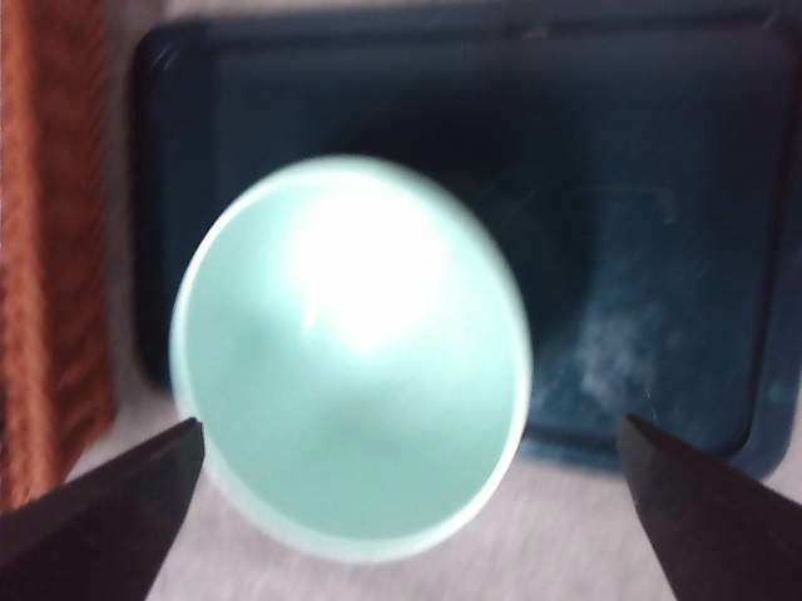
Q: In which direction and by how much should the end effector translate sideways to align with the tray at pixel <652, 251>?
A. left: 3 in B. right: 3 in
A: B. right: 3 in
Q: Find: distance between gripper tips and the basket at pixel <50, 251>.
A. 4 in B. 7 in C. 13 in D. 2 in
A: B. 7 in
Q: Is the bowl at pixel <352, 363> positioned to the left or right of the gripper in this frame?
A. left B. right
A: A. left
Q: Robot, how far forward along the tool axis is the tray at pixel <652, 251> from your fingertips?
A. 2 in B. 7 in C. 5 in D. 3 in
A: D. 3 in
